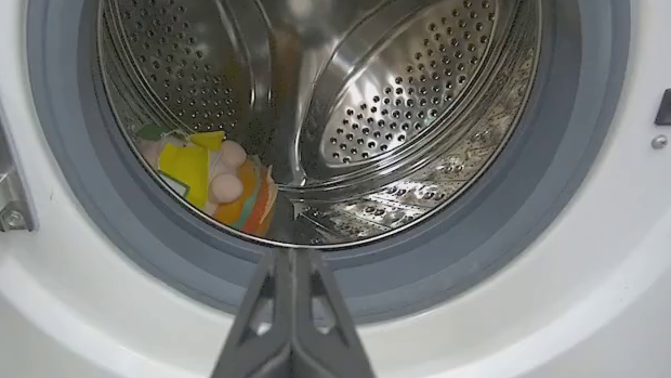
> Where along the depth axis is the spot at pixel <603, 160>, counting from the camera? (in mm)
I'd say 343 millimetres.
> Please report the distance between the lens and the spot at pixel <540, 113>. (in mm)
The depth is 359 millimetres.
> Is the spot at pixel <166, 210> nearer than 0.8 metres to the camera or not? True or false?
true
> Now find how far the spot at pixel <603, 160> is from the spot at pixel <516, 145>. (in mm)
58 millimetres
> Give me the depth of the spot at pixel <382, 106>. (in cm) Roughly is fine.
Depth: 73 centimetres.
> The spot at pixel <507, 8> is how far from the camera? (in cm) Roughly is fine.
67 centimetres or so.
